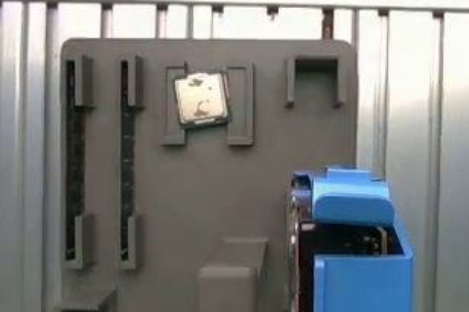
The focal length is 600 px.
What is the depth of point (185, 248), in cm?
42.7
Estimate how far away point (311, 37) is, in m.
0.434
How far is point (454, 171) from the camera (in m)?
0.439
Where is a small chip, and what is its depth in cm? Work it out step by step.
Pixel: (203, 93)
Edge pixels: (199, 73), (205, 125)
Apparent size = sqrt((205 - 199)^2 + (125 - 73)^2) = 52 px
True size: about 3.6 cm
Depth = focal length * true size / apparent size = 600 * 3.6 / 52 = 41.5 cm
